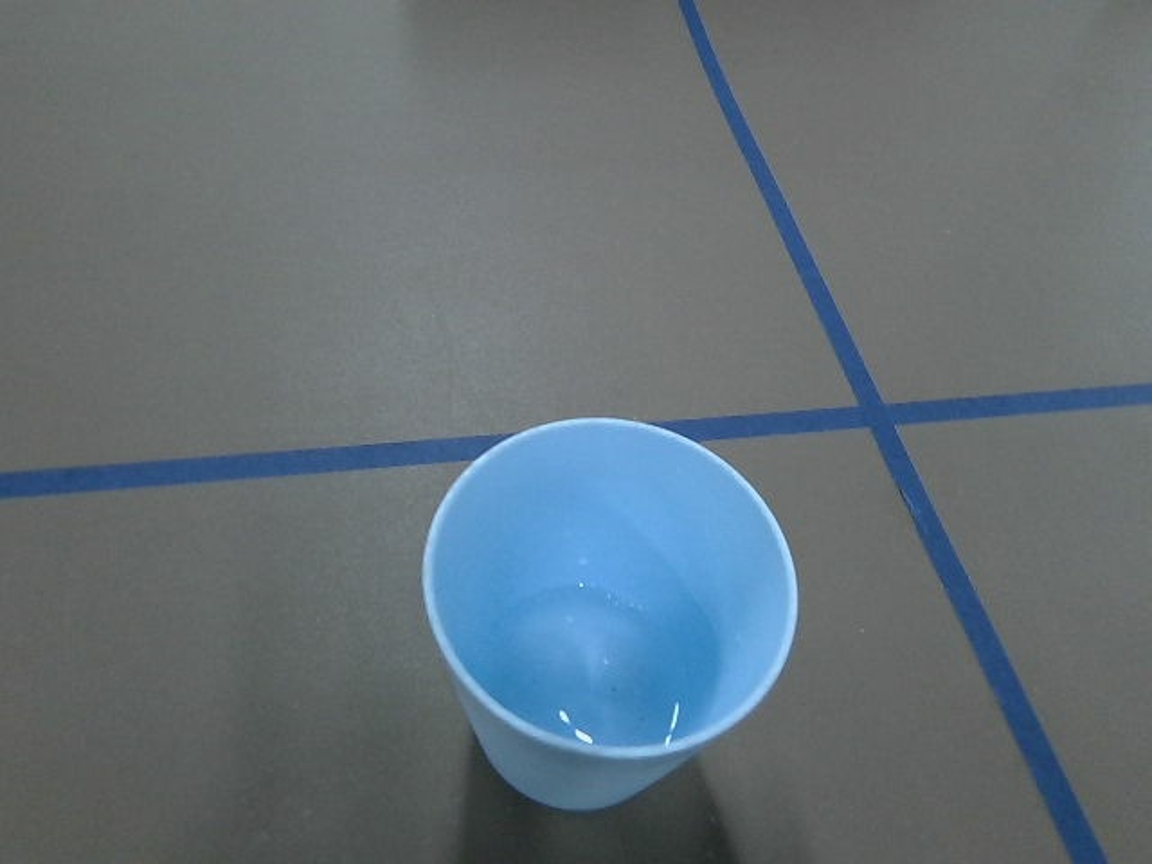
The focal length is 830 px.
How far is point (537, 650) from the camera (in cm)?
24.0
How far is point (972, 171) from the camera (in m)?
0.420
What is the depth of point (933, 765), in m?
0.237
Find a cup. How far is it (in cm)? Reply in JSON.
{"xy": [609, 576], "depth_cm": 23.8}
